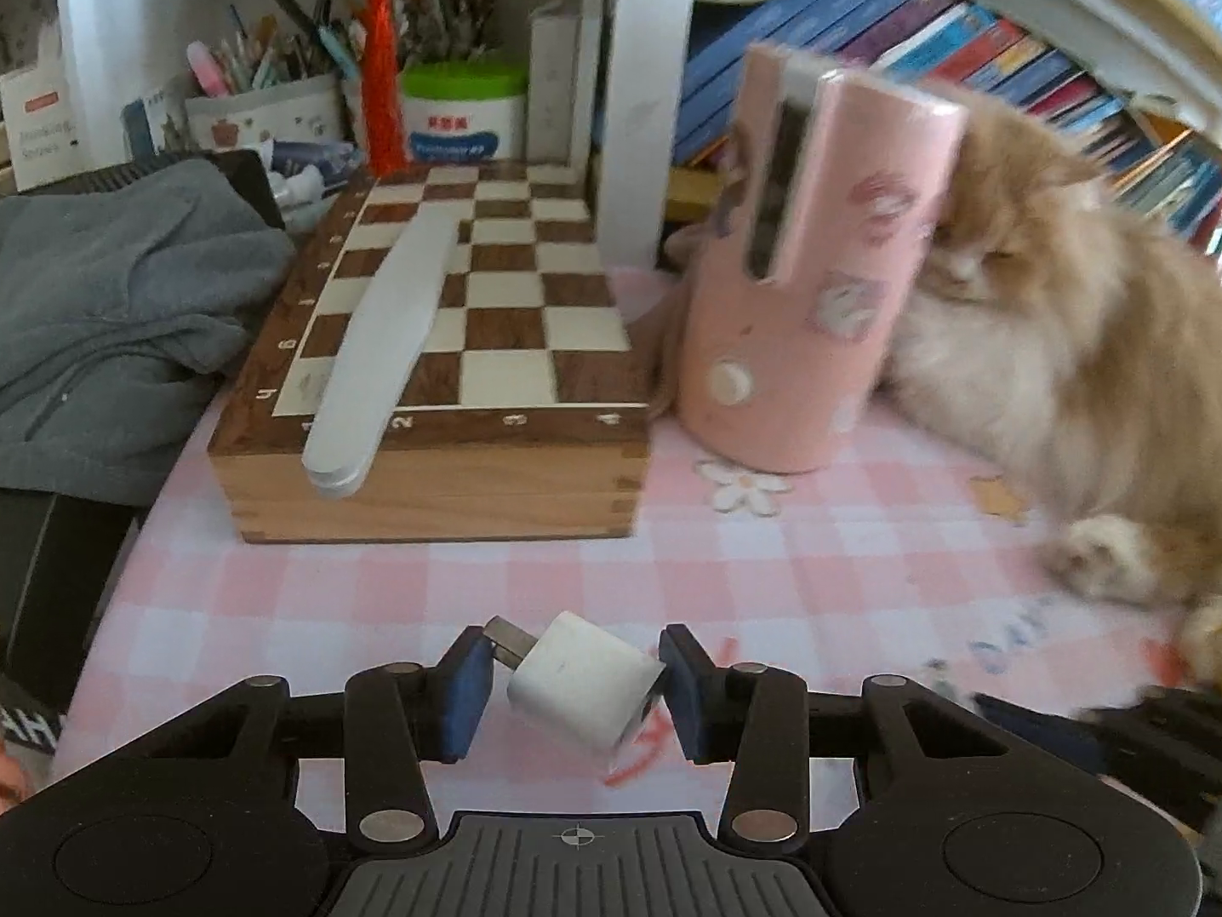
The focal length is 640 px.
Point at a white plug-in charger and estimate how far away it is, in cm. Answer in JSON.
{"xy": [579, 683], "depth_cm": 12.9}
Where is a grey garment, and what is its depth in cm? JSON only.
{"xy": [68, 308], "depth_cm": 19.2}
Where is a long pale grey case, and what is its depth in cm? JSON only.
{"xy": [383, 359], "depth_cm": 19.9}
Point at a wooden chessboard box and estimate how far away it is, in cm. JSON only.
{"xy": [442, 487], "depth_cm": 19.5}
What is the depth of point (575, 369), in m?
0.215
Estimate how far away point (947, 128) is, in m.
0.155
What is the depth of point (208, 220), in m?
0.248
